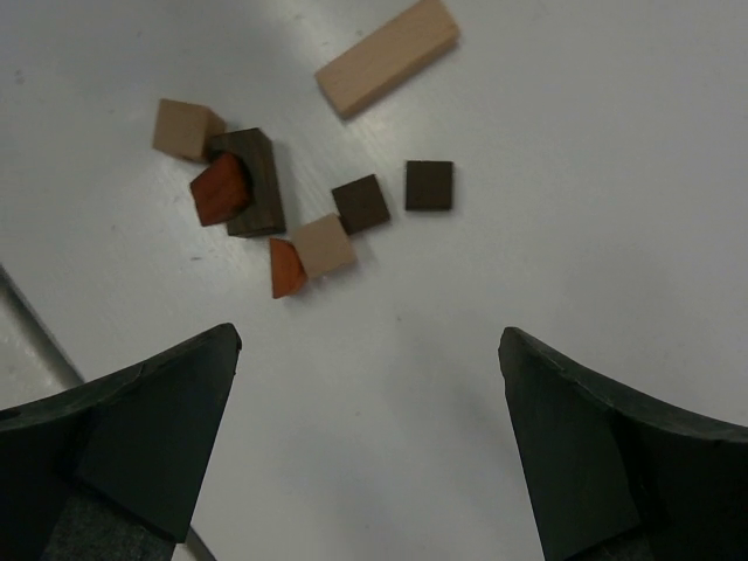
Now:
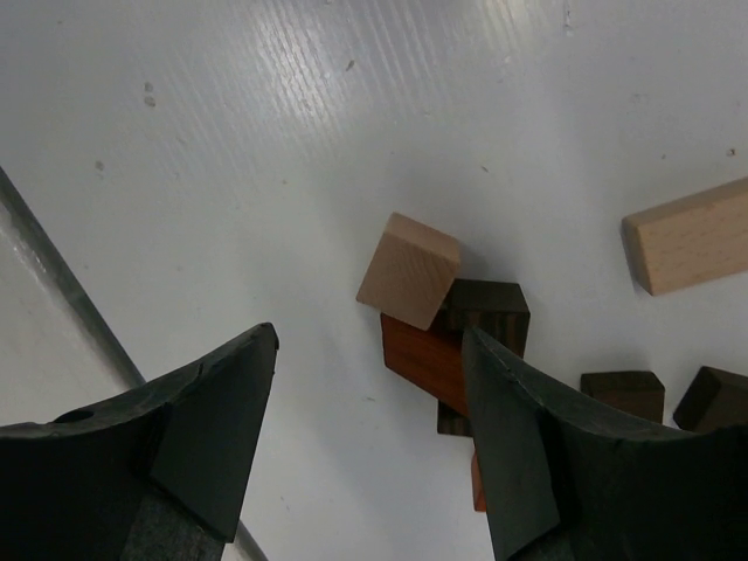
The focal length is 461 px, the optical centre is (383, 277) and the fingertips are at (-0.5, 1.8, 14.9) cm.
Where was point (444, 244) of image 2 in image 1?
[201, 111]
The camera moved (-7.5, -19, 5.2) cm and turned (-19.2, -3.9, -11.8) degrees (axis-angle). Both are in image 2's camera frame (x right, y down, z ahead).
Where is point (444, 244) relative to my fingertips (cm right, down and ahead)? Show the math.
Same point in image 1: (201, 111)
Lens distortion: small
With the camera's turn undone = (201, 111) rotated by (19.2, 3.9, 11.8) degrees = (263, -129)
Parallax in y = -129 - 244 = -373 px
Pixels from centre = -129 - 277 = -406 px
Depth = (focal length * move down - pixels from centre * move ahead) / parallax = (461 * (-19) - (-406) * 5.2) / (-373) = (-8759 - (-2111.2)) / (-373) = -6647.8 / (-373) = 17.8 cm
Right of the camera = (x - centre x) * depth / focal length = (444 - 383) * 17.8 / 461 = 2.4 cm
Down from the camera = (y - centre y) * depth / focal length = (244 - 277) * 17.8 / 461 = -1.3 cm
From the fingertips = (right, down, depth) - fingertips = (2.4, -1.3, 17.8) - (-0.5, 1.8, 14.9) = (2.9, -3.1, 2.9) cm
If I closed now, would that point be between the fingertips? no
